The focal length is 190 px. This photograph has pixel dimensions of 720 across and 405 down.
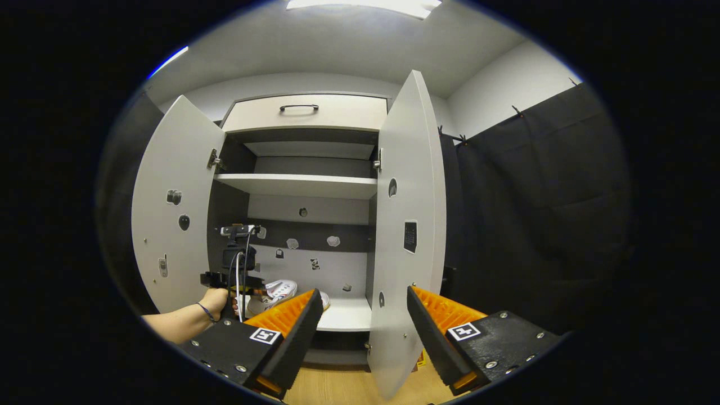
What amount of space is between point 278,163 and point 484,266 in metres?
1.296

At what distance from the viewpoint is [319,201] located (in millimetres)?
815

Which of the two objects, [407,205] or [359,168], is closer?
[407,205]

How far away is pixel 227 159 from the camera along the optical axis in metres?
0.527

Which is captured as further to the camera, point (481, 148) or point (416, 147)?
point (481, 148)

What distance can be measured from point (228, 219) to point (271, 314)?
2.215 feet

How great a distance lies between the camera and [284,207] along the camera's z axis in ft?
2.588

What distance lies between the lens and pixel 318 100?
1.724 ft

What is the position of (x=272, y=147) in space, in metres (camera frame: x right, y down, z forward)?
(-0.386, -0.295, 0.683)

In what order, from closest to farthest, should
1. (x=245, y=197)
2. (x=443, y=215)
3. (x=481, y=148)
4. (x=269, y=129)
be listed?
(x=443, y=215) → (x=269, y=129) → (x=245, y=197) → (x=481, y=148)

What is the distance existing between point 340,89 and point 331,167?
1.592 m

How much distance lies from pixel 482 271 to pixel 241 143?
1454mm

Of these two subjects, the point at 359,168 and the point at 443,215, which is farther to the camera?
the point at 359,168

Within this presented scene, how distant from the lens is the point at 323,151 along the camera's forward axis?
75.4 centimetres

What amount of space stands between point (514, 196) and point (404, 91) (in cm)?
91.4

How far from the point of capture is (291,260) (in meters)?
0.758

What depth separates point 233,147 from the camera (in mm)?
549

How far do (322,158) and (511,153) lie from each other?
109.0 cm

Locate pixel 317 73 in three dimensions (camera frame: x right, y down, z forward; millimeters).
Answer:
(-552, -1915, 1649)

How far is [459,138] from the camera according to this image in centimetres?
120.9

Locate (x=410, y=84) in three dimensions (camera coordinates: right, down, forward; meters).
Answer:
(0.092, -0.258, 0.255)

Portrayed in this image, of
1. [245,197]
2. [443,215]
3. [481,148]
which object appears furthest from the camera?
[481,148]

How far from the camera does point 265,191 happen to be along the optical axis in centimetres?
69.5
